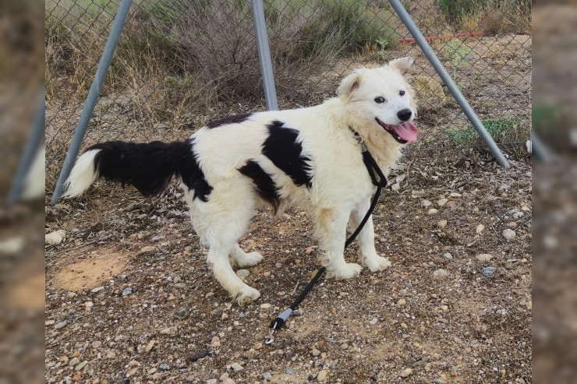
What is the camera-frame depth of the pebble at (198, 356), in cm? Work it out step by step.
Edges: (188, 359), (208, 351)
Real size across the line of sight ≈ 12.4 cm
Size in pixels = √((208 - 188)² + (359 - 351)²) = 22 px
Focal length ≈ 450 px
Depth = focal length · real size / size in pixels = 450 · 12.4 / 22 = 253.6 cm
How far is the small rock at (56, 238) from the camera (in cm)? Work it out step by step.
Edges: (45, 240), (65, 235)
Real size across the line of sight ≈ 17.7 cm
Size in pixels = √((65 - 45)² + (240 - 235)²) = 21 px
Depth = focal length · real size / size in pixels = 450 · 17.7 / 21 = 379.3 cm
